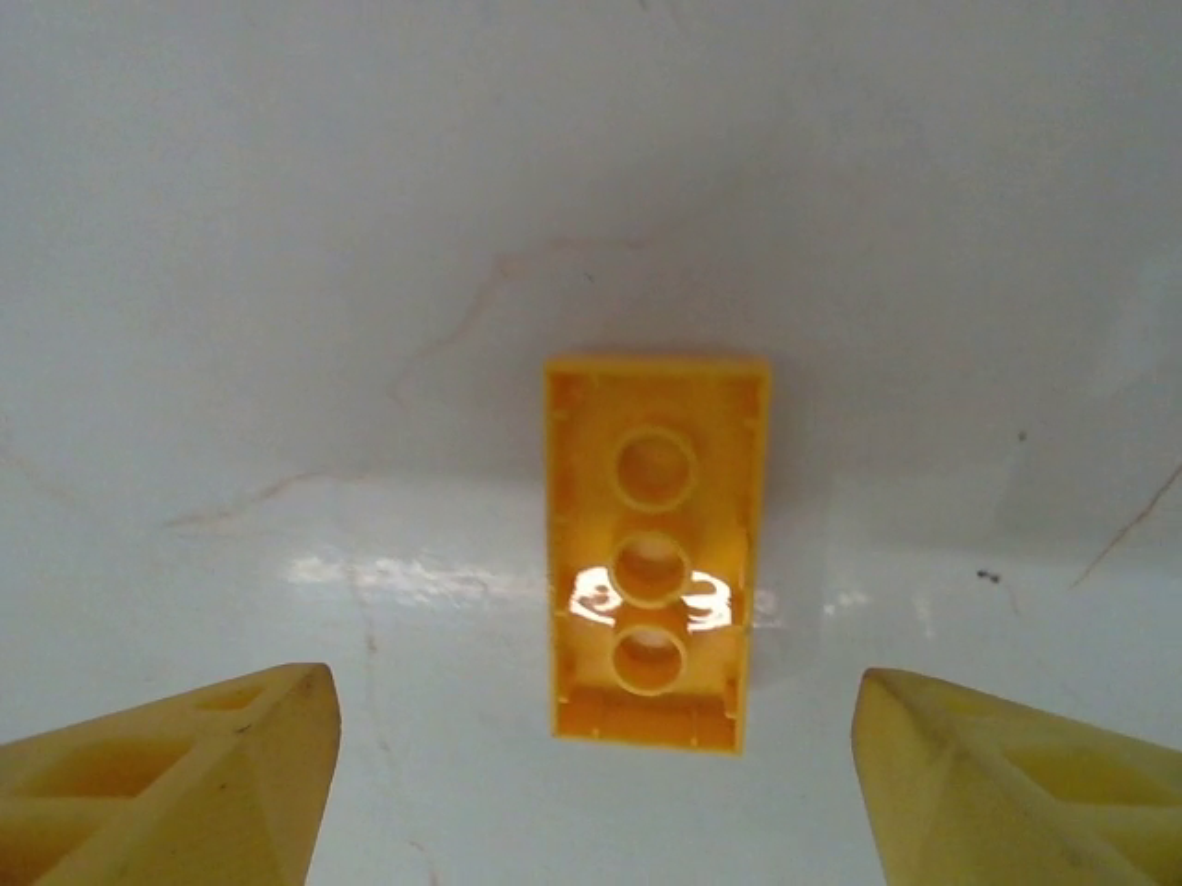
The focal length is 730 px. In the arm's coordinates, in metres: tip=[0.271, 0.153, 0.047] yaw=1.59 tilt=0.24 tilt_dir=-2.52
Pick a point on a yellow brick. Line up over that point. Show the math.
Yellow brick: pixel (654, 554)
Spot straight below the gripper: (615, 620)
Error right in the image: about 0.005 m
Error up in the image: about 0.012 m
Image right, in the arm's axes = (cos(yaw), sin(yaw)) = (cos(1.59), sin(1.59)) = (-0.019, 1.000)
Image up, in the arm's axes = (-sin(yaw), cos(yaw)) = (-1.000, -0.019)
Move = error right * image right + error up * image up = 0.005 * (-0.019, 1.000) + 0.012 * (-1.000, -0.019) = (-0.012, 0.005) m
Target = tip + move = (0.271, 0.153) + (-0.012, 0.005) = (0.259, 0.158) m
Distance to move = sqrt((-0.012)^2 + 0.005^2) = 0.013 m
Lined up already (within 0.02 m)? 0.013 < 0.02, so yes
